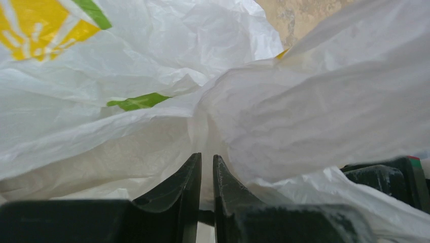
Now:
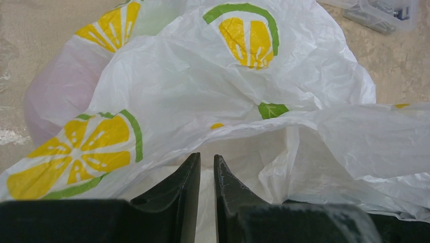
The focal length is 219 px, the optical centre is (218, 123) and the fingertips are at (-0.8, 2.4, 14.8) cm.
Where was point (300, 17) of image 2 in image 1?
out of view
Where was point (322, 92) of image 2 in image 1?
[202, 63]
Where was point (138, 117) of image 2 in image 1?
out of view
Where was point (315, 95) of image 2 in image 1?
[195, 70]
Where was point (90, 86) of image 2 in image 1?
out of view
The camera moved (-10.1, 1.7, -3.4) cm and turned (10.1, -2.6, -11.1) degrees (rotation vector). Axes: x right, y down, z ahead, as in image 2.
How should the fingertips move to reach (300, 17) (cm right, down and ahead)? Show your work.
Match in image 1: out of view, so can't triangulate
Depth by eye ≈ 21.5 cm
Right of the camera ≈ 8.2 cm
Down from the camera ≈ -10.5 cm
Offset = (right, down, depth) - fingertips = (8.2, -10.5, 21.5) - (-0.8, 2.4, 14.8) = (9.0, -12.9, 6.7) cm
Between the fingers? no
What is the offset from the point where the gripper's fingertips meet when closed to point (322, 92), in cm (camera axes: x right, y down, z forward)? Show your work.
Match in image 1: (202, 63)
Lens distortion: small
Corrected for the turn = (202, 63) rotated by (-10.1, 2.6, 11.1) degrees = (220, 102)
Parallax in x = 220 - 322 = -102 px
Pixels from centre = 220 - 218 = 2 px
Depth = (focal length · move right - pixels from centre · move ahead) / parallax = (219 · (-10.1) - 2 · (-3.4)) / (-102) = (-2211.9 - (-6.8)) / (-102) = -2205.1 / (-102) = 21.6 cm
Right of the camera = (x - centre x) · depth / focal length = (322 - 218) · 21.6 / 219 = 10.3 cm
Down from the camera = (y - centre y) · depth / focal length = (92 - 123) · 21.6 / 219 = -3.1 cm
Offset = (right, down, depth) - fingertips = (10.3, -3.1, 21.6) - (-0.8, 2.4, 14.8) = (11.1, -5.5, 6.8) cm
Between the fingers? no
